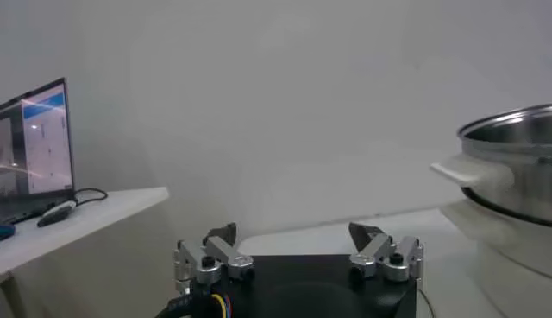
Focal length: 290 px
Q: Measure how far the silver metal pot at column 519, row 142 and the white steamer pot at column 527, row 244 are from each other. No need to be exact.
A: Straight line: 20 cm.
